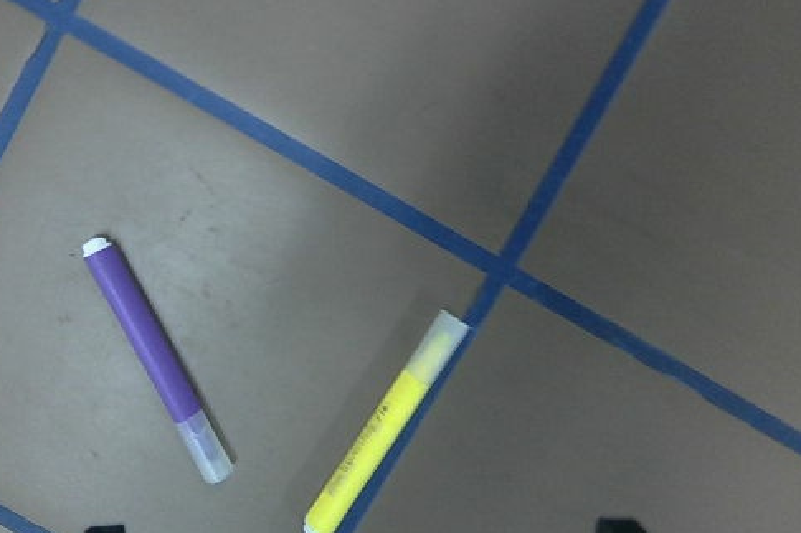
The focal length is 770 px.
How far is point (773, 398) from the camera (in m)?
0.381
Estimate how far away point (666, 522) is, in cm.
39.1
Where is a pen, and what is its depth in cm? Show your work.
Position in the image: (103, 256)
Opposite edges: (93, 238), (224, 478)
Span in pixels = √((224 − 93)² + (478 − 238)²) = 273 px
Real span ≈ 13.5 cm
Distance from the camera = focal length × real span / span in pixels = 770 × 13.5 / 273 = 38.1 cm
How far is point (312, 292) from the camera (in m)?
0.377
